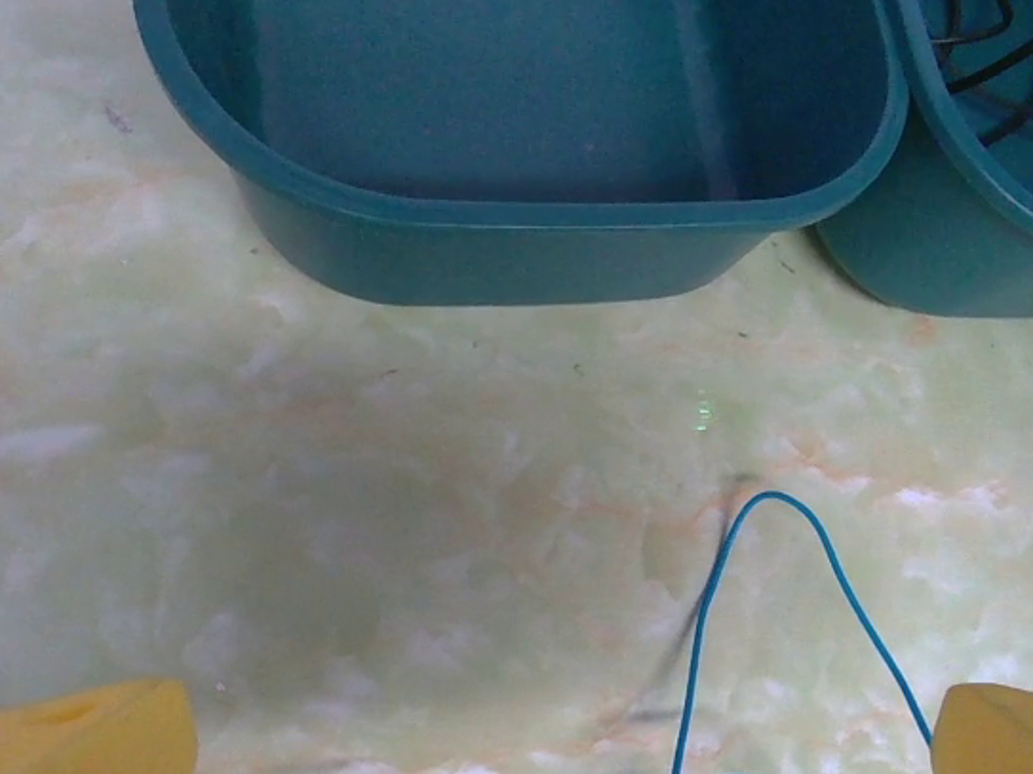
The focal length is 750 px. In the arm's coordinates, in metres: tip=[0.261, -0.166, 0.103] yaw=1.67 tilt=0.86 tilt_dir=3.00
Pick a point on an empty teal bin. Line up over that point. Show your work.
Empty teal bin: pixel (516, 251)
Spot straight below the gripper: (463, 676)
Offset right in the picture ≈ 0.000 m
Offset up in the picture ≈ 0.084 m
Picture right, in the arm's axes = (cos(yaw), sin(yaw)) = (cos(1.67), sin(1.67)) = (-0.099, 0.995)
Picture up, in the arm's axes = (-sin(yaw), cos(yaw)) = (-0.995, -0.099)
Move = offset right × picture right + offset up × picture up = 0.000 × (-0.099, 0.995) + 0.084 × (-0.995, -0.099) = (-0.084, -0.008) m
New position = tip + move = (0.261, -0.166) + (-0.084, -0.008) = (0.177, -0.174) m
Length of the move = √((-0.084)² + (-0.008)²) = 0.084 m
Lined up to begin with (within 0.02 m)? 0.084 ≥ 0.02, so no
